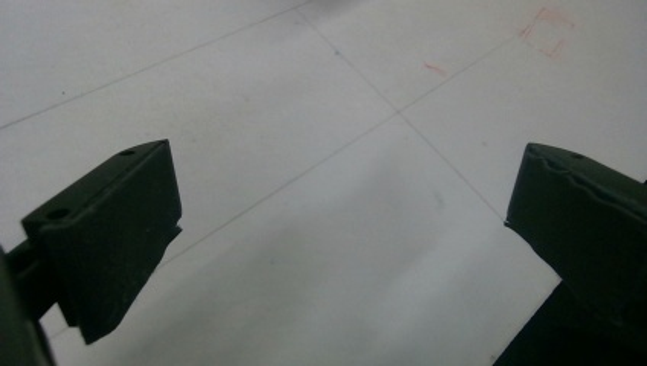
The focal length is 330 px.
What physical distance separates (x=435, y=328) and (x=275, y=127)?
112 millimetres

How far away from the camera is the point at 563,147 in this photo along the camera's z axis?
0.179 meters

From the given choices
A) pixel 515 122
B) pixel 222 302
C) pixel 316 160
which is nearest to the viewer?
pixel 222 302

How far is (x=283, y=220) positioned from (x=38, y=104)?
0.123 metres

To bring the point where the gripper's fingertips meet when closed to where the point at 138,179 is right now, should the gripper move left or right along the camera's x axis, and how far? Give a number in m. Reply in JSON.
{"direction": "left", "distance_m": 0.044}

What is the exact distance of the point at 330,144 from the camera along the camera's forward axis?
160mm

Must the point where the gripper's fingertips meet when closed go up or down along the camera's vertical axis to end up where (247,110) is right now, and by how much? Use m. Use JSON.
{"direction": "up", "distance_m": 0.031}

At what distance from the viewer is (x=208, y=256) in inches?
5.09

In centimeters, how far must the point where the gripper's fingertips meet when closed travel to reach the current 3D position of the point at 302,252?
4.5

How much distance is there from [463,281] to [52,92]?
0.666 feet

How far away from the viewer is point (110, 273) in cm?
6.3

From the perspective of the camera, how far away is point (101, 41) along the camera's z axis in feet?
0.553

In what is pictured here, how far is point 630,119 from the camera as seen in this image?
195 millimetres

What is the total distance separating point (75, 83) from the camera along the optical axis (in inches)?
6.14

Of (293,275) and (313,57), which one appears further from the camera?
(313,57)

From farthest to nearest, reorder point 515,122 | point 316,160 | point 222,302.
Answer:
1. point 515,122
2. point 316,160
3. point 222,302

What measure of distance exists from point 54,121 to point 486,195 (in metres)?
0.201

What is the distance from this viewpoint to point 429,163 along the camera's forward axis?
0.162 m

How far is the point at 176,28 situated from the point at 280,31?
5.6 centimetres

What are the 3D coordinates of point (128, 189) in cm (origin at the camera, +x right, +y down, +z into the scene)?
(-4.0, 0.1, 6.7)

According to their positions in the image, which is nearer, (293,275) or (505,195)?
(293,275)

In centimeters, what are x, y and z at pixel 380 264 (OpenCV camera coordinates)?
(2.4, 3.4, 13.7)

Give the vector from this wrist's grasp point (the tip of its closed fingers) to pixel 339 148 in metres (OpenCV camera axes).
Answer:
(0.003, -0.012, 0.052)

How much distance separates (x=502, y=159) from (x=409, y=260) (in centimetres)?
7.7

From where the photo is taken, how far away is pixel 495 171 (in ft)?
0.544

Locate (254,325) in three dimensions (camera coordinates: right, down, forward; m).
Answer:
(-0.025, 0.052, 0.121)
